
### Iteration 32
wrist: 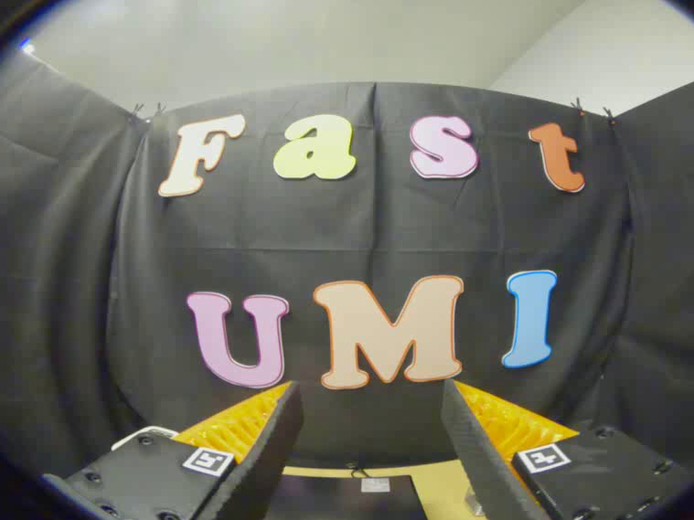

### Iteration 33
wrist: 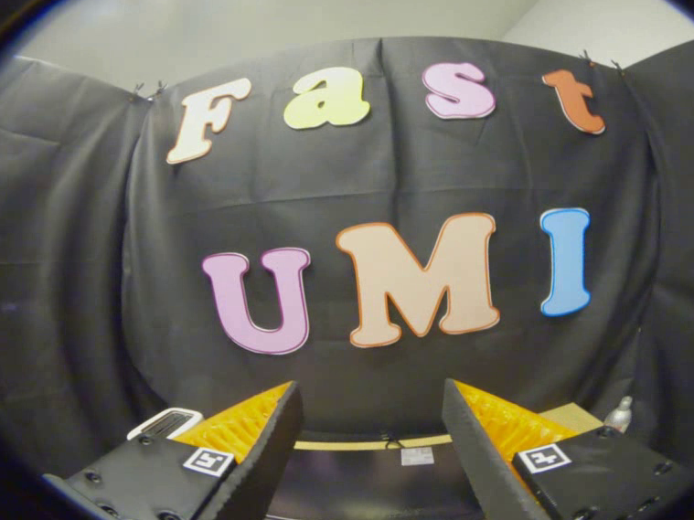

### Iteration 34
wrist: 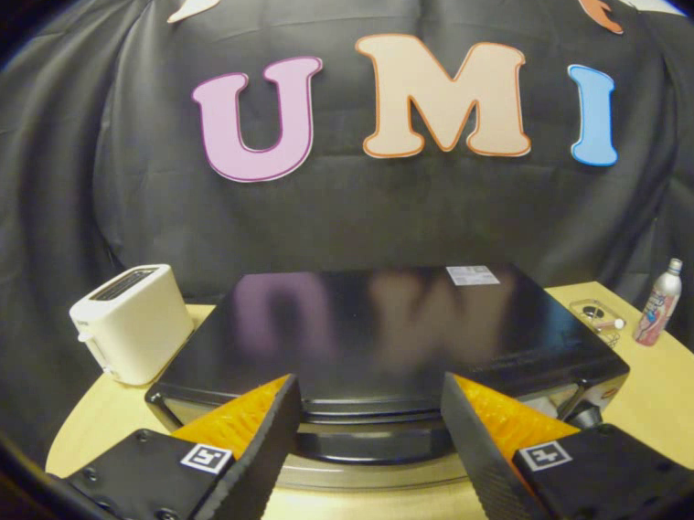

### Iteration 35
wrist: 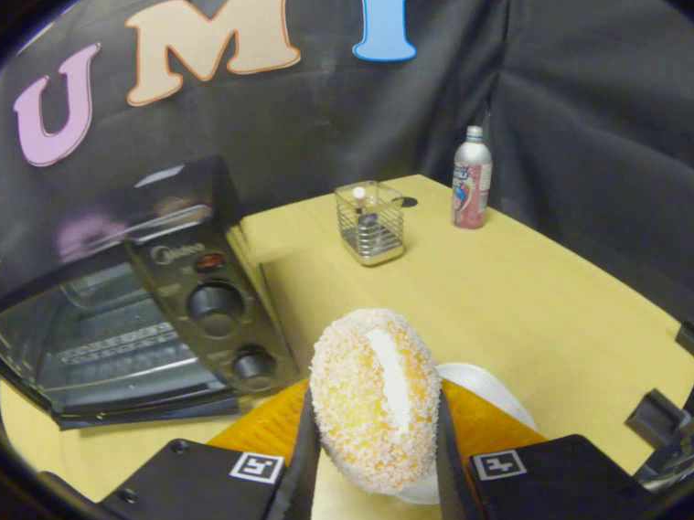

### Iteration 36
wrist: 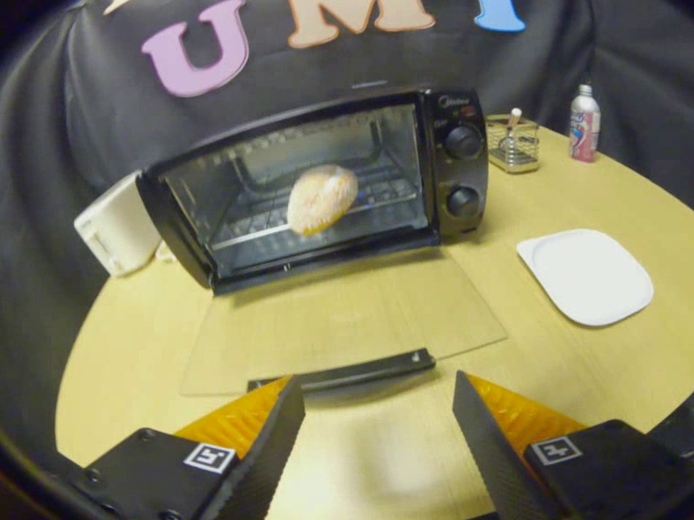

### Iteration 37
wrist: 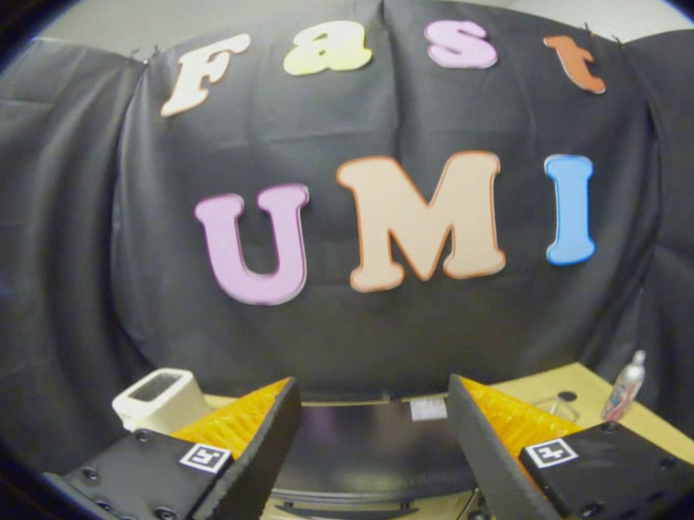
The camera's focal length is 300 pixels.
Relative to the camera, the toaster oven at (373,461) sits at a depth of 393 mm.
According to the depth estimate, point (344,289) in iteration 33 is 655 mm from the camera.
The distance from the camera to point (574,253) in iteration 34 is 586 mm.
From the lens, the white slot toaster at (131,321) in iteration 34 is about 353 mm away.
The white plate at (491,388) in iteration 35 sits 211 mm from the camera.
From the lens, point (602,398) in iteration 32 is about 632 mm away.
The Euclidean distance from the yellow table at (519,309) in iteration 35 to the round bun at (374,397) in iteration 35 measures 290 mm.
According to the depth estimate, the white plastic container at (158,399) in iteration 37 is 418 mm from the camera.
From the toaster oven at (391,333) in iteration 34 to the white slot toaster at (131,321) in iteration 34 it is 389 mm.
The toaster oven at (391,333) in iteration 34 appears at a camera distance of 206 mm.
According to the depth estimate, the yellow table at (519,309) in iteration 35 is 311 mm from the camera.
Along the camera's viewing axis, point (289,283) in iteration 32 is 712 mm out.
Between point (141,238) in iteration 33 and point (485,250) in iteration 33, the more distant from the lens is point (141,238) in iteration 33.
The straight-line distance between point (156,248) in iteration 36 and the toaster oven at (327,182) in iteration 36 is 444 mm.
